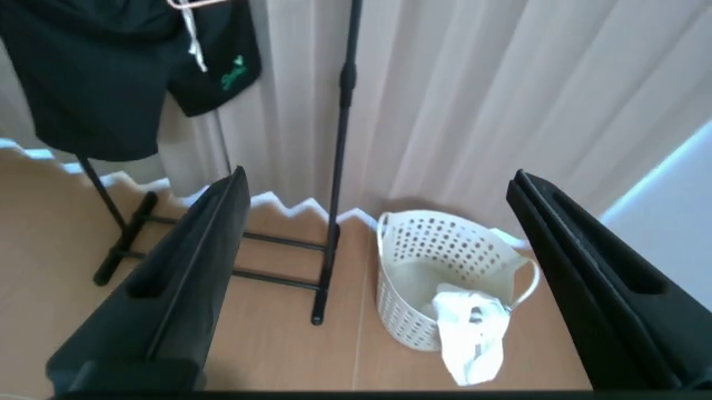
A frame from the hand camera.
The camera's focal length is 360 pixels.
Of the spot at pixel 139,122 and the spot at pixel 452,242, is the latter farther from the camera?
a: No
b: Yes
b
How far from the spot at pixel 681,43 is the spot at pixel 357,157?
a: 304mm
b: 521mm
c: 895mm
c
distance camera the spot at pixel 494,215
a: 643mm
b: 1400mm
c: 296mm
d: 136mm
b
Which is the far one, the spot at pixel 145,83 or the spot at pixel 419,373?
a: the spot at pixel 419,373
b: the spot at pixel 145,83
a
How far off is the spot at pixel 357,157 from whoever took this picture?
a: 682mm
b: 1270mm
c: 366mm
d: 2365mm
b
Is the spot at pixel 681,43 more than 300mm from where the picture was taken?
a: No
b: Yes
b
